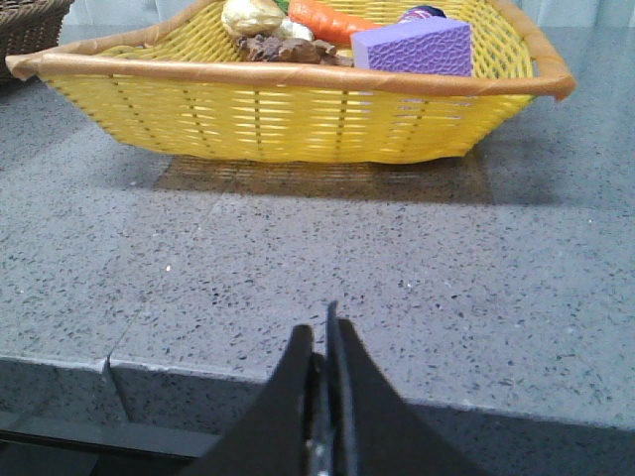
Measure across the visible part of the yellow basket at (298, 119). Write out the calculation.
True size ~ 26.8 cm
Opposite edges: (47, 81), (574, 81)
Apparent size = 574 - 47 = 527 px
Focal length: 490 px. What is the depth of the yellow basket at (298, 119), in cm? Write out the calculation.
Distance = focal length * true size / apparent size = 490 * 26.8 / 527 = 24.9 cm
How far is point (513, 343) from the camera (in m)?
0.194
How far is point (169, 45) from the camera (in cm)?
41.4
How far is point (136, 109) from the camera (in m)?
0.273
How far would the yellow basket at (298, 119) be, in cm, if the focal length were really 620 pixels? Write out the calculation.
Distance = focal length * true size / apparent size = 620 * 26.8 / 527 = 31.5 cm
